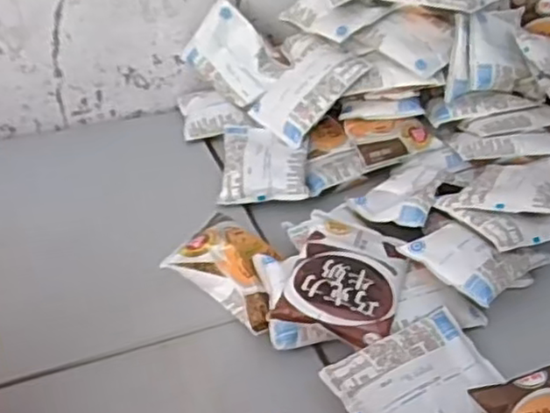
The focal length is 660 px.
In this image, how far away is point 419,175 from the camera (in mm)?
704

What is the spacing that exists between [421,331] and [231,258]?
0.179m

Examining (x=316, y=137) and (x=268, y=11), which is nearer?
(x=316, y=137)

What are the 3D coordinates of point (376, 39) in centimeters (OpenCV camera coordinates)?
(12.1, -18.9, 79.3)

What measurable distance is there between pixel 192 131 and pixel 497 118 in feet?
1.195

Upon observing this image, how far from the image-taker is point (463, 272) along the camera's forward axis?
1.839 ft

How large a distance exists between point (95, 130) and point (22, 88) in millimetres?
84

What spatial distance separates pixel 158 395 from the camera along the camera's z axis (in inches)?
20.94

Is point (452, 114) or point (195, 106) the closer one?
point (452, 114)

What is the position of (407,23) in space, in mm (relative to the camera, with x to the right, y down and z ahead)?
(157, -207, 786)

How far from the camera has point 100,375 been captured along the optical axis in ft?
1.765

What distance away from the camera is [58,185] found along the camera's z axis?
0.826 m

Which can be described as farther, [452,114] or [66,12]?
[66,12]

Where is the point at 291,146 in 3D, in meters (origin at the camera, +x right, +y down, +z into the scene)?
(0.023, -0.063, 0.766)

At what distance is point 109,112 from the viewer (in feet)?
2.988

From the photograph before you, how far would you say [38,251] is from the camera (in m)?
0.686

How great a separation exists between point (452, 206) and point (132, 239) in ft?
1.042

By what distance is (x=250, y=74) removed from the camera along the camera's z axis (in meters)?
0.859

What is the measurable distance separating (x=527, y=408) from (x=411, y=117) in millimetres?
428

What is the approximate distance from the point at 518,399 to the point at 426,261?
0.155 meters

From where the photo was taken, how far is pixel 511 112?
2.462 ft
